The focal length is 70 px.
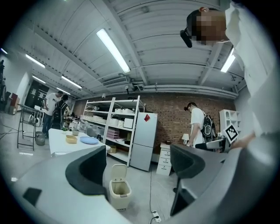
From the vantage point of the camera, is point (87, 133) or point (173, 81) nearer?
point (87, 133)

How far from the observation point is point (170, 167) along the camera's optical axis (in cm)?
122.3

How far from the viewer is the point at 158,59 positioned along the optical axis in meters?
1.479

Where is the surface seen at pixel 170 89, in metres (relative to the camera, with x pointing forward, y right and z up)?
(2.039, 1.051, 0.803)

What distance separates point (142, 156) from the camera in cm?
147.6

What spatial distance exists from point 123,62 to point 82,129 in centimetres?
292.6

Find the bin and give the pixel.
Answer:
[120, 187]

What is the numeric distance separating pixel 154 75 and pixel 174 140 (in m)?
2.273

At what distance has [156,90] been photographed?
2235 mm

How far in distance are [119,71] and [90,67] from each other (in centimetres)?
118.8

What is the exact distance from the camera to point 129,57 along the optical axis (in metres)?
1.521

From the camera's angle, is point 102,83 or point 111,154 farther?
point 102,83

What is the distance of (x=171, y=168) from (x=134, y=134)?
59.21 inches

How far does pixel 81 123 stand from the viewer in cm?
233.5

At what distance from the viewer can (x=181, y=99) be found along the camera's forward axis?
2.086 meters

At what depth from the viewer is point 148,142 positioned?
1.517m

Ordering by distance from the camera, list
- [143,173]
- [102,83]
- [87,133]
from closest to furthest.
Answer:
[143,173]
[87,133]
[102,83]

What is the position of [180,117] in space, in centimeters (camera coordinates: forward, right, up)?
(196.2, 135.1, -12.6)
